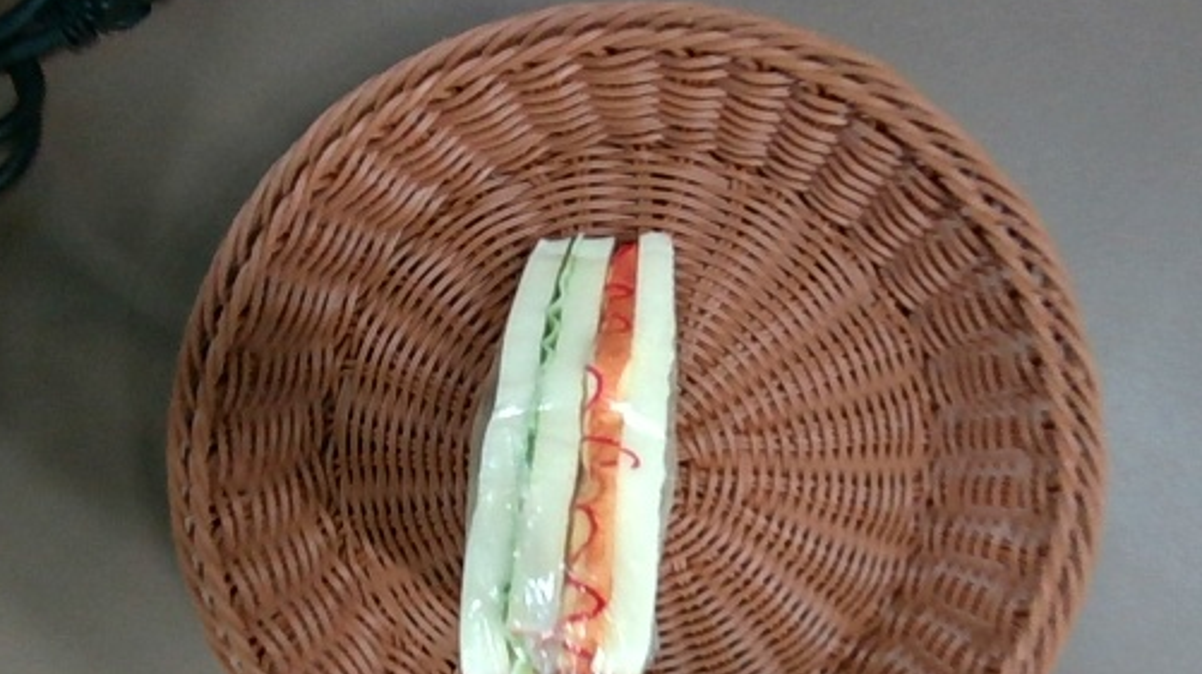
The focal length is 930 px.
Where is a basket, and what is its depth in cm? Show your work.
Location: (879, 416)
Endpoints: (216, 649), (1052, 251)
Apparent span = sqrt((1052 - 216)**2 + (649 - 251)**2) = 926 px
True span ~ 29.0 cm
Depth = focal length * true span / apparent span = 930 * 29.0 / 926 = 29.1 cm
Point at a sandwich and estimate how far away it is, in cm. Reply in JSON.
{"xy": [572, 464], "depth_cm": 25.1}
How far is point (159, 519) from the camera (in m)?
0.35
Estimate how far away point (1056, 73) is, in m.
0.32
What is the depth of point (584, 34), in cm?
27.1
